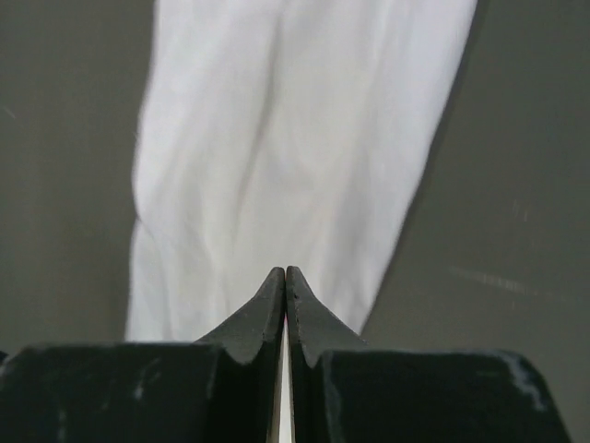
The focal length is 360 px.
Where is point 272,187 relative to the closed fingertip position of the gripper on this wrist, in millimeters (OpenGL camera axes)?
(-11, 44, -87)

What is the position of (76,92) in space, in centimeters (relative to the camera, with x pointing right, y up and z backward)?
(-17.3, 10.5, -28.4)

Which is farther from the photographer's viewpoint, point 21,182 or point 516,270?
point 21,182

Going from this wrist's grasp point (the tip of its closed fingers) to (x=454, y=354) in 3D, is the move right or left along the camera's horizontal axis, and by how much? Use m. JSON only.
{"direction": "right", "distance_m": 0.018}

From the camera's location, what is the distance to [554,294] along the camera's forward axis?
0.199 meters

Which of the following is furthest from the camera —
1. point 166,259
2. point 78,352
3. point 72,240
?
point 72,240

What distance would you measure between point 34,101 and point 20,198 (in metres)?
0.087

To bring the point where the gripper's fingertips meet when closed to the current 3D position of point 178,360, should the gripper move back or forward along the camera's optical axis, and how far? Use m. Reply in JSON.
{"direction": "back", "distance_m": 0.117}

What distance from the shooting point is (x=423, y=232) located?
0.216m

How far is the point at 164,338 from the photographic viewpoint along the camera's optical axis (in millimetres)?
283

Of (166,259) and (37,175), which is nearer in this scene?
(166,259)

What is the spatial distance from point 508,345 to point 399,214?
10.0 centimetres

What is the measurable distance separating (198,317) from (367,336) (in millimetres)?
120

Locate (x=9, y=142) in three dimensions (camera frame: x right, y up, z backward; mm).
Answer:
(-250, 72, -313)

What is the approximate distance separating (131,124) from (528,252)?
0.280 m

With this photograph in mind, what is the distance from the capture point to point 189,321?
26.8 centimetres

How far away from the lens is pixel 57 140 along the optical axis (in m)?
0.296

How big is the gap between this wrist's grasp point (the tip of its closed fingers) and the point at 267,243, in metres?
0.096

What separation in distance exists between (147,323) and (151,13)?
231 mm

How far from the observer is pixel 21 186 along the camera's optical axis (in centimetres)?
31.6

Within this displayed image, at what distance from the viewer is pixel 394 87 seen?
201mm

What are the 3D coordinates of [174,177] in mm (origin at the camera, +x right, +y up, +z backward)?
(-87, 34, -260)

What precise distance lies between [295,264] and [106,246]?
0.166 m

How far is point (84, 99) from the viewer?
0.282 meters

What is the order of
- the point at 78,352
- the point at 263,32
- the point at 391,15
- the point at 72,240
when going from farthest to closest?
the point at 72,240 → the point at 263,32 → the point at 391,15 → the point at 78,352

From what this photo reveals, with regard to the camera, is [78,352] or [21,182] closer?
[78,352]

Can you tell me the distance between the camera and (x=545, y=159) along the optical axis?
0.629 feet
